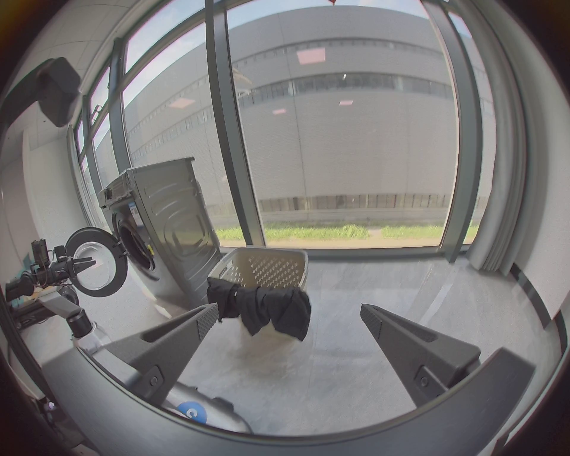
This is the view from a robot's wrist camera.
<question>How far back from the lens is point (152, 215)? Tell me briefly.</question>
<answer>About 53.4cm from the camera.</answer>
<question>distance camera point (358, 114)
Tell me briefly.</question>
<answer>Somewhere near 68.4cm.</answer>
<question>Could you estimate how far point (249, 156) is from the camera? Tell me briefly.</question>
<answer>About 93.7cm.</answer>
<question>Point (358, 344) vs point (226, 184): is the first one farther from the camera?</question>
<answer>No</answer>
